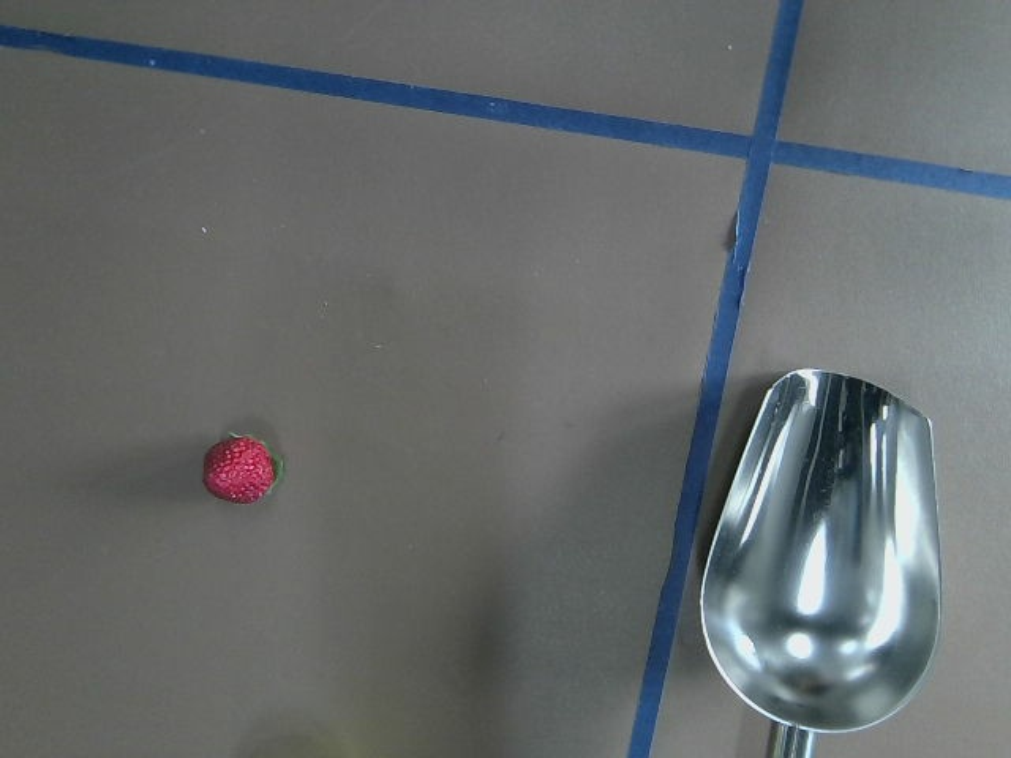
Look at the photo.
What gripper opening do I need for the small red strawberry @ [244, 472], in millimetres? 31
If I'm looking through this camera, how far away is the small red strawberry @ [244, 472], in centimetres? 33.6
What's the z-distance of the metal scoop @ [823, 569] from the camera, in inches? 12.4
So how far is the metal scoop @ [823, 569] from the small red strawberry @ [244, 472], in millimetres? 262
